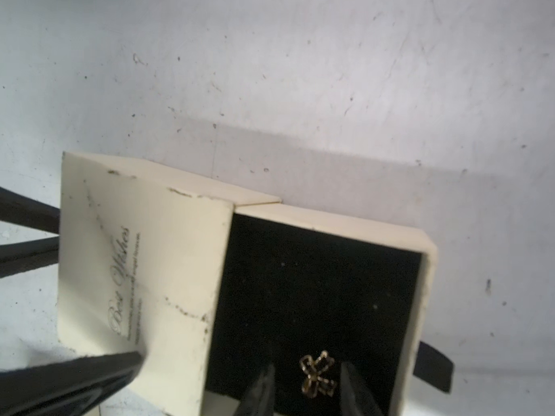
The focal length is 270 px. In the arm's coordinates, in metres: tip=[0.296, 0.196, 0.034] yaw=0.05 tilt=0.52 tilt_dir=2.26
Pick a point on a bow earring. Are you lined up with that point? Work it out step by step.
Bow earring: pixel (317, 373)
Going straight down, the gripper lands at: (310, 376)
Offset right in the image: about 0.002 m
Offset up in the image: about 0.002 m
Image right, in the arm's axes = (cos(yaw), sin(yaw)) = (cos(0.05), sin(0.05)) = (0.999, 0.050)
Image up, in the arm's axes = (-sin(yaw), cos(yaw)) = (-0.050, 0.999)
Move = offset right * image right + offset up * image up = 0.002 * (0.999, 0.050) + 0.002 * (-0.050, 0.999) = (0.002, 0.002) m
New position = tip + move = (0.296, 0.196) + (0.002, 0.002) = (0.298, 0.198) m
Distance to move = sqrt(0.002^2 + 0.002^2) = 0.003 m
Lined up (within 0.02 m)? 0.003 < 0.02, so yes
